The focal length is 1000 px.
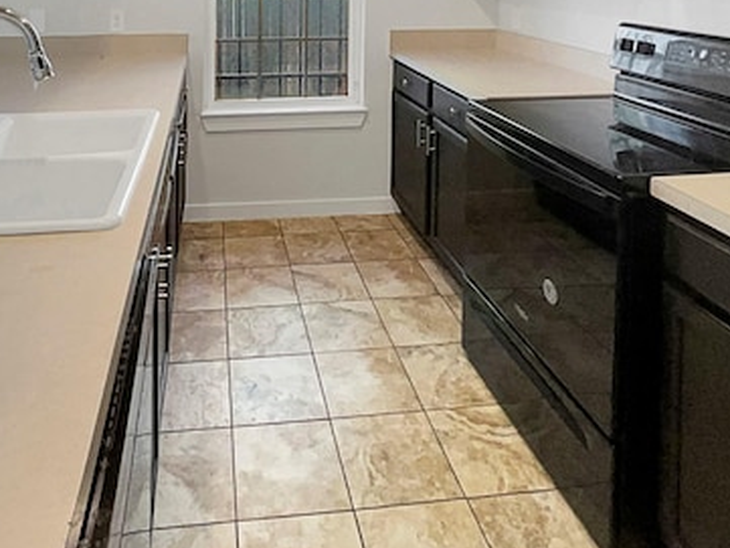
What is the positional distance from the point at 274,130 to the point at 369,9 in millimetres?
807

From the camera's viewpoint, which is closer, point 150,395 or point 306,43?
point 150,395

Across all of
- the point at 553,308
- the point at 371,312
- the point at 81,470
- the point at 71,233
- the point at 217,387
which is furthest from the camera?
the point at 371,312

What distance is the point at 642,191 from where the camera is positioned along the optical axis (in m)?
2.05

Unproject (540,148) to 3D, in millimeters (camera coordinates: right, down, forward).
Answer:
(453, -323, 2541)

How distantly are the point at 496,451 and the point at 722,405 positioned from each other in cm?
105

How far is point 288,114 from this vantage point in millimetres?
5208

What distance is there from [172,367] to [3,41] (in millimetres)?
2265

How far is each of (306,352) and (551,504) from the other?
4.06 feet

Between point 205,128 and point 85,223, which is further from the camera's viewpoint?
point 205,128

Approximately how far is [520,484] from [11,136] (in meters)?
1.66

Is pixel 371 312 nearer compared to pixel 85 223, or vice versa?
pixel 85 223

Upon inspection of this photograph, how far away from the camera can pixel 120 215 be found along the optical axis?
5.62ft

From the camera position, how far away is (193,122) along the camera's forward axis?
5.11m

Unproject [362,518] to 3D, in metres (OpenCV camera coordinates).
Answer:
(0.00, 0.60, 2.50)

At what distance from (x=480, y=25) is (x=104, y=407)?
177 inches

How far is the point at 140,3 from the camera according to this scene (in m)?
4.89

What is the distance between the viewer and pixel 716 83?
2629mm

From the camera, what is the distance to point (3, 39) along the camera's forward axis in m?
4.78

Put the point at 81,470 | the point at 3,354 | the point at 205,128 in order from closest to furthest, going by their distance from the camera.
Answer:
the point at 81,470 < the point at 3,354 < the point at 205,128

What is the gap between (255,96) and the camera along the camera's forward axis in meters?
5.29

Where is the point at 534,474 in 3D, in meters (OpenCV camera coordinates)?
(0.45, 0.53, 2.70)

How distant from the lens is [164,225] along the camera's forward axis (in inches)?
102
